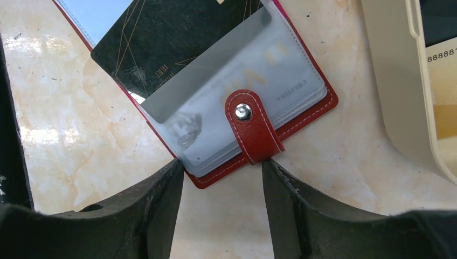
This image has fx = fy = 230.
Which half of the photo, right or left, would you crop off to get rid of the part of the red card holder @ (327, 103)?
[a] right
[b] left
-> a
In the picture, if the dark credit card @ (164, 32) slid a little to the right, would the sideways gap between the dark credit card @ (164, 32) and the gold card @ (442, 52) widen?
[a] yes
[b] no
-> b
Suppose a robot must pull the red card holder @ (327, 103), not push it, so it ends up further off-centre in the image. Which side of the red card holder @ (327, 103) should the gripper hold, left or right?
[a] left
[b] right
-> b
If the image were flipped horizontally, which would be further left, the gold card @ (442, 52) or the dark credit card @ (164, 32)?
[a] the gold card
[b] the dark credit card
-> a
